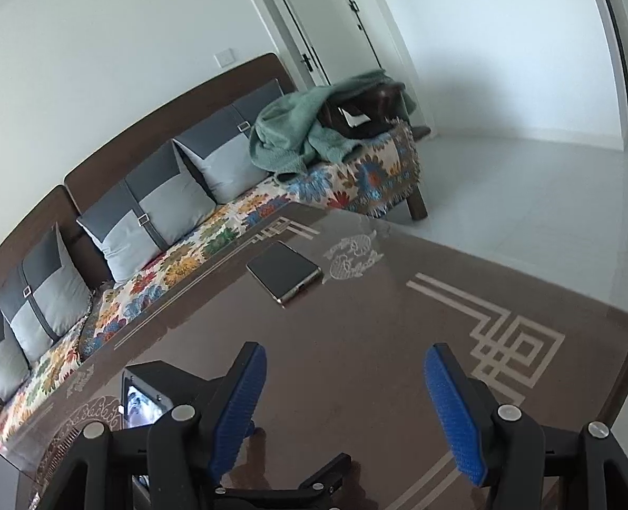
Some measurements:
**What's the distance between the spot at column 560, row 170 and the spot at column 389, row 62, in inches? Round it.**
58in

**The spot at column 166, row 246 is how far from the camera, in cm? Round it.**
126cm

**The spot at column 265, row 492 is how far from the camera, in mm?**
158mm

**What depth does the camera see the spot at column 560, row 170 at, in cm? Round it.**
124cm

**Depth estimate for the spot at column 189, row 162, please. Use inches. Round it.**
55in

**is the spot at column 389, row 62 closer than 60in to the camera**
no

